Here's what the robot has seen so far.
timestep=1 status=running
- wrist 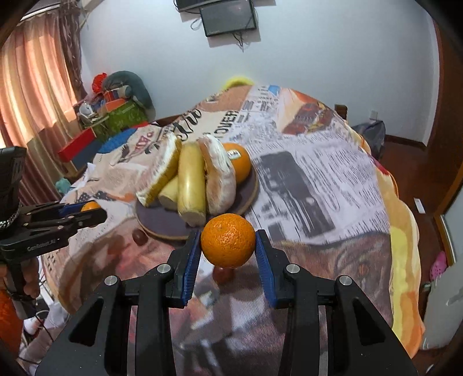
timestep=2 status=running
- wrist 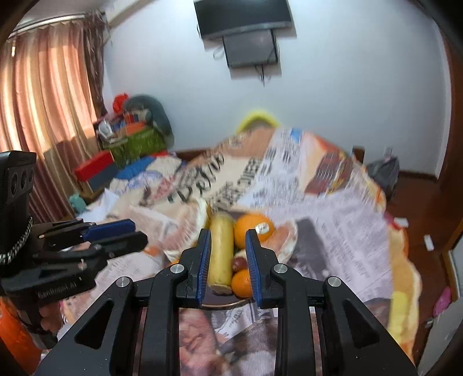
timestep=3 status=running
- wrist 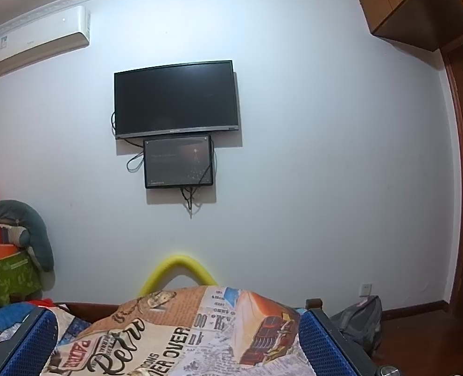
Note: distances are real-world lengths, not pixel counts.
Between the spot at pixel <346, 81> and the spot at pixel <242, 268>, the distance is 140cm.
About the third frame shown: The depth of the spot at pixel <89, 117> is 166cm.
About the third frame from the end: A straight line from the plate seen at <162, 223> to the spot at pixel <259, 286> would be 15cm long.
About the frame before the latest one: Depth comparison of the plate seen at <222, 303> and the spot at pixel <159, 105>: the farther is the spot at pixel <159, 105>.
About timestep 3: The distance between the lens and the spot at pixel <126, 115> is 160cm.
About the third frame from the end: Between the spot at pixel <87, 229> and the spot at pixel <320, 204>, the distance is 38cm.
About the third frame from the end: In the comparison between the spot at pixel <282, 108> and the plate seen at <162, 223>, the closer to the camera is the plate seen at <162, 223>.
